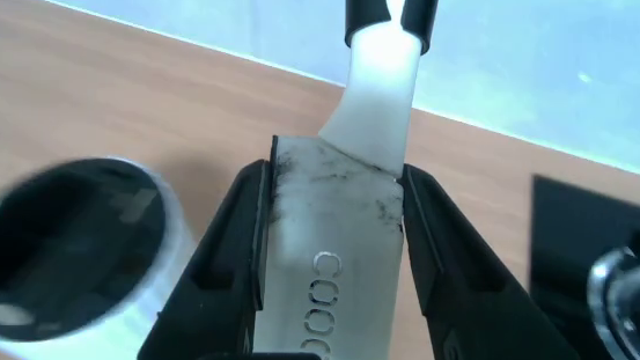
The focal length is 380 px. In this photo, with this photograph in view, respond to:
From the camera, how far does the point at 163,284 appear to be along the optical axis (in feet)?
0.83

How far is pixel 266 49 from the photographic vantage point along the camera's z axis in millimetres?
672

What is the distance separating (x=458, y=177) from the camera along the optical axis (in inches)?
23.66

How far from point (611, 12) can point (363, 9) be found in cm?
46.5

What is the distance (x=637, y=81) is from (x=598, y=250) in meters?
0.23

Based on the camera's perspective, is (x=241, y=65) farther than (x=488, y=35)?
Yes

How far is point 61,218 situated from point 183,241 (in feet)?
0.32

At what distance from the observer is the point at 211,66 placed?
0.71m

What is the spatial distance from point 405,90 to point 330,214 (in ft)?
0.17

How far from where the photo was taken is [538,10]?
0.47 m

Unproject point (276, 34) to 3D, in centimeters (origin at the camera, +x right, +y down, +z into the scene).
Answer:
(-7.6, -24.7, 64.2)

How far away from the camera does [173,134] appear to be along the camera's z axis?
62.8 centimetres

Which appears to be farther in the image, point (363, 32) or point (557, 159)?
point (557, 159)

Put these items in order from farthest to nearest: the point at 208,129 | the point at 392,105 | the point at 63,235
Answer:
the point at 208,129
the point at 63,235
the point at 392,105

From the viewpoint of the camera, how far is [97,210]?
28.4cm

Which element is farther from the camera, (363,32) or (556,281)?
(556,281)

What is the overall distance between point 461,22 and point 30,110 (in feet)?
2.35

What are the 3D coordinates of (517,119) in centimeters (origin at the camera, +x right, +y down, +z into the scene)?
(29.8, -9.1, 58.3)

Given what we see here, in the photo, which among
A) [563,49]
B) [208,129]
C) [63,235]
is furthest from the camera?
[208,129]

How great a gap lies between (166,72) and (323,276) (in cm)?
69.0

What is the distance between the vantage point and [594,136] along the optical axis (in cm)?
55.7

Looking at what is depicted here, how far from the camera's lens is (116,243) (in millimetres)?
271

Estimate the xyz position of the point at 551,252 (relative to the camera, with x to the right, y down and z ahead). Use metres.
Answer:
(0.318, 0.101, 0.528)
